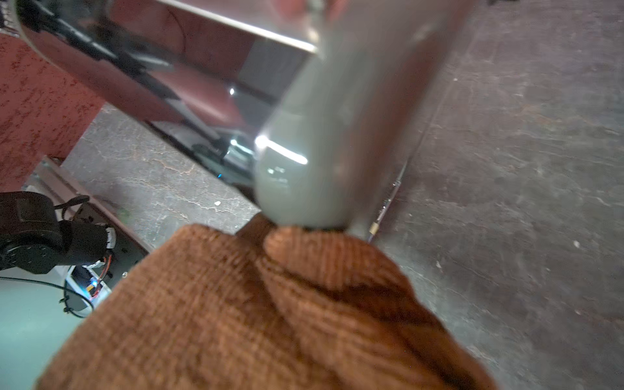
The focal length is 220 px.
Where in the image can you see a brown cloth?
[270, 320]

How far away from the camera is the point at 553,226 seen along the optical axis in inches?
9.72

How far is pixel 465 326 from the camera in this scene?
0.787 feet

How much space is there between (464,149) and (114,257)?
1.832 ft

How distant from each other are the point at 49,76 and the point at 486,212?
32.61 inches

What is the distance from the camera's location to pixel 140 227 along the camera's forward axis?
38.3cm

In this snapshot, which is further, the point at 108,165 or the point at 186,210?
the point at 108,165

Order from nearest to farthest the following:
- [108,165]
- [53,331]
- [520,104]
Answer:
[520,104]
[53,331]
[108,165]

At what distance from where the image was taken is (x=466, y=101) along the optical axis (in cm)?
30.9

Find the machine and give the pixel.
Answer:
(318, 152)

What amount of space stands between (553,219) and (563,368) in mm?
139

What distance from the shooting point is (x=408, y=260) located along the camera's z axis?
27.2 cm

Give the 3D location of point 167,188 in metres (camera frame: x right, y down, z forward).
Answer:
(-0.253, -0.004, 0.394)

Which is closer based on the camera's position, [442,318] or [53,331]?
[442,318]

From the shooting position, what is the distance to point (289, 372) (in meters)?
0.05

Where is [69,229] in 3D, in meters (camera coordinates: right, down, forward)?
(-0.354, 0.054, 0.324)

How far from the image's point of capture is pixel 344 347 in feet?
0.16

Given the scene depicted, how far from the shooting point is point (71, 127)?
52.2 cm

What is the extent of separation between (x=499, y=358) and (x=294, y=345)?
29.4cm
